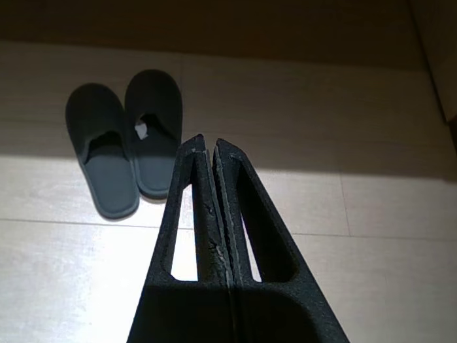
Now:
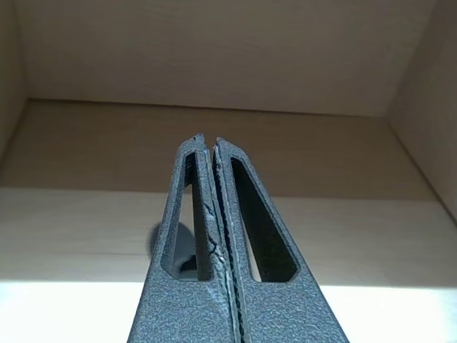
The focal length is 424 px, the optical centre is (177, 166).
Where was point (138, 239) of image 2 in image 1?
[59, 105]
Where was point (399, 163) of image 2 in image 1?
[394, 19]
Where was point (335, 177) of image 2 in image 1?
[308, 35]
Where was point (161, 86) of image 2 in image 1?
out of view
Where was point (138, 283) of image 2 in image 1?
[49, 157]
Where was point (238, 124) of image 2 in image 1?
out of view
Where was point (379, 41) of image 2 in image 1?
out of view
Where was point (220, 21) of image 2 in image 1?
out of view
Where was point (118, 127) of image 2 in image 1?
out of view
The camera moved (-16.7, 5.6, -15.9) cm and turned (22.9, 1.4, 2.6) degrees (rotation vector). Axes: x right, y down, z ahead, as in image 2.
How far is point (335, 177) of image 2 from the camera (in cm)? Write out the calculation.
Same point in image 1: (308, 35)
Lens distortion: small
Without the rotation = (308, 35) rotated by (-22.9, -1.4, -2.6) degrees = (289, 204)
Shift in x = 289 - 335 = -46 px
Pixels from centre = 289 - 177 = 112 px
Depth = (focal length · move right - pixels from centre · move ahead) / shift = (424 · (-16.7) - 112 · (-15.9)) / (-46) = (-7080.8 - (-1780.8)) / (-46) = -5300 / (-46) = 115.2 cm
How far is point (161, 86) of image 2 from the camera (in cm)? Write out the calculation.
Same point in image 1: out of view, so can't triangulate
Depth by eye ≈ 131.7 cm
